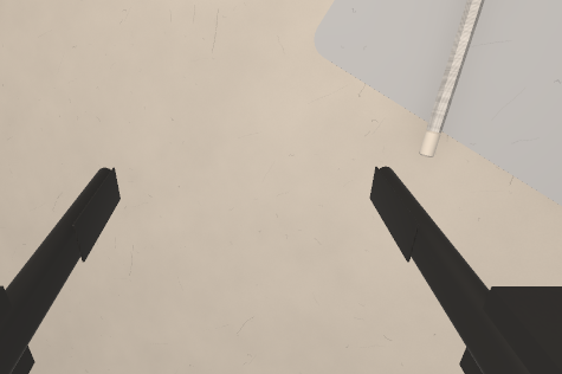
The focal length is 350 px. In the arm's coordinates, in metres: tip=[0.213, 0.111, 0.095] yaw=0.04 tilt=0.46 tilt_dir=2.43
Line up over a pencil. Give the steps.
Pencil: pixel (459, 50)
Going straight down, the gripper lands at: (293, 153)
Error right in the image: about 0.088 m
Error up in the image: about 0.060 m
Image right, in the arm's axes = (cos(yaw), sin(yaw)) = (cos(0.04), sin(0.04)) = (0.999, 0.040)
Image up, in the arm's axes = (-sin(yaw), cos(yaw)) = (-0.040, 0.999)
Move = error right * image right + error up * image up = 0.088 * (0.999, 0.040) + 0.060 * (-0.040, 0.999) = (0.086, 0.063) m
Target = tip + move = (0.213, 0.111) + (0.086, 0.063) = (0.299, 0.174) m
Distance to move = sqrt(0.086^2 + 0.063^2) = 0.107 m
Lined up already (within 0.02 m)? 0.107 >= 0.02, so no
